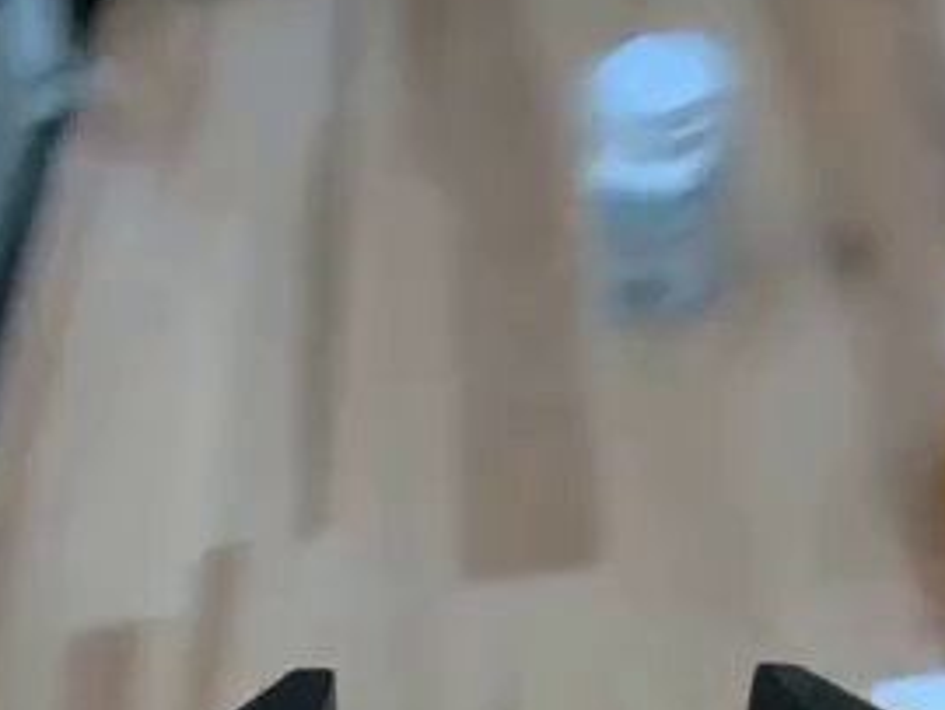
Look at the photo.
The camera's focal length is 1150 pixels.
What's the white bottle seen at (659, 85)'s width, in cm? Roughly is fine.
5 centimetres

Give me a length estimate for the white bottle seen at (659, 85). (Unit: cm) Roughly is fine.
9 centimetres

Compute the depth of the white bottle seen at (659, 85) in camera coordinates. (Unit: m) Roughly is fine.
0.35 metres

